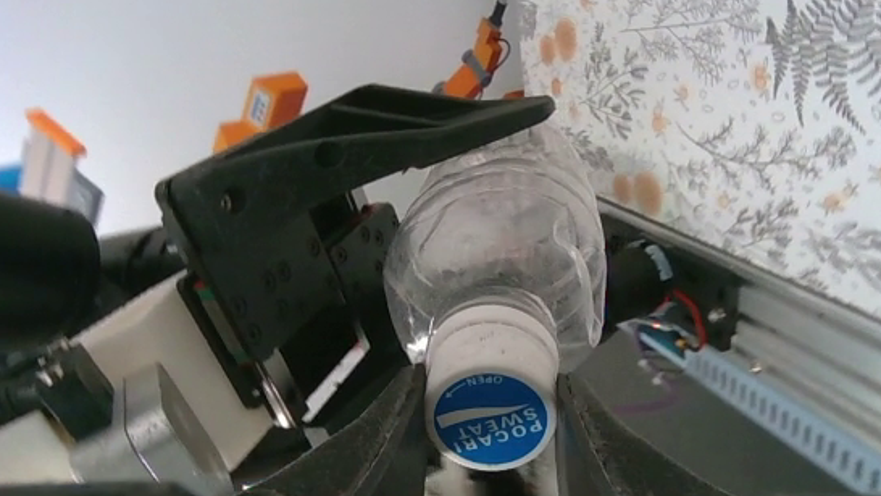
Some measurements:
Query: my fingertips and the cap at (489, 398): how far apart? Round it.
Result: about 2 centimeters
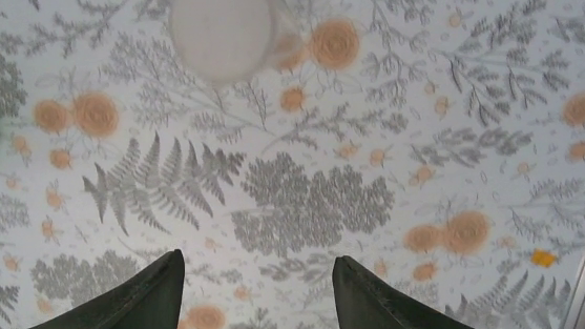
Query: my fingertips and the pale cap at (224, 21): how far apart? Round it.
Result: about 9 centimeters
